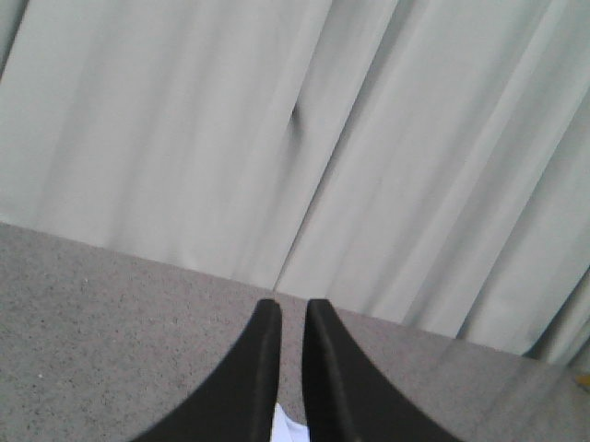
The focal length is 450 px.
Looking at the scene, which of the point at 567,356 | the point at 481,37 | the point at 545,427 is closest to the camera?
the point at 481,37

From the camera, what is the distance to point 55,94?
522 millimetres

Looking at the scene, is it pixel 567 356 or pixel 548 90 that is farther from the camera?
pixel 567 356

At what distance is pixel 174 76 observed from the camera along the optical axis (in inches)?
22.96

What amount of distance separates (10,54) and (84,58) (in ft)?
0.25

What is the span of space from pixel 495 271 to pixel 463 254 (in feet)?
0.39

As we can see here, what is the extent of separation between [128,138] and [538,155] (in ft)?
2.06

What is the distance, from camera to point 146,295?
1.878 feet

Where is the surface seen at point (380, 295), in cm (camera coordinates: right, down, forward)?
(14.6, 16.0, 78.6)

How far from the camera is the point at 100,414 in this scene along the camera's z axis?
394mm

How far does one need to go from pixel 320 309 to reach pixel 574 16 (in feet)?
2.57

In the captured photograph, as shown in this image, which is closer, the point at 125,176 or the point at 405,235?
the point at 125,176

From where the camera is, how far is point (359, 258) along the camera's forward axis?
2.506ft

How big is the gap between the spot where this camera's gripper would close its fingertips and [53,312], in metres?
0.45

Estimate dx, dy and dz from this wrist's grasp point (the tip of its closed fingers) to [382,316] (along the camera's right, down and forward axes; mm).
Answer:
(152, 166, 682)

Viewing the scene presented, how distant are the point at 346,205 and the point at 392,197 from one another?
95 millimetres

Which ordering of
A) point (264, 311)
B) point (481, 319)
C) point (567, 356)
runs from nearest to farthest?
point (264, 311), point (481, 319), point (567, 356)

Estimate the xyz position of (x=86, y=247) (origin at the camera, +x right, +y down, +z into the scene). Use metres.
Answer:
(-0.279, 0.059, 0.610)

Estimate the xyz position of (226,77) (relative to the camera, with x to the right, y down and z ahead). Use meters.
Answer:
(-0.090, -0.162, 0.591)

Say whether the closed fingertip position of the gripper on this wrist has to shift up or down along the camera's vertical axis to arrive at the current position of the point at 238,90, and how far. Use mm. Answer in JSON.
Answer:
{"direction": "up", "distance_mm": 179}

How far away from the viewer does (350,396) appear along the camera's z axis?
0.238ft

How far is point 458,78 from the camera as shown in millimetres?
676

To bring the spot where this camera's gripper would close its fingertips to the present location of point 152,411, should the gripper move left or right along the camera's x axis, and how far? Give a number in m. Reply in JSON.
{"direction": "left", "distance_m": 0.131}

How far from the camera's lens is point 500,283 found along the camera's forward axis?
86.9cm

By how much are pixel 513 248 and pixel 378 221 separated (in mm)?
296

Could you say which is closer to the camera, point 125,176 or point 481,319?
point 125,176

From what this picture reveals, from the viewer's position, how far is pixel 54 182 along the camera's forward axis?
56.8 cm
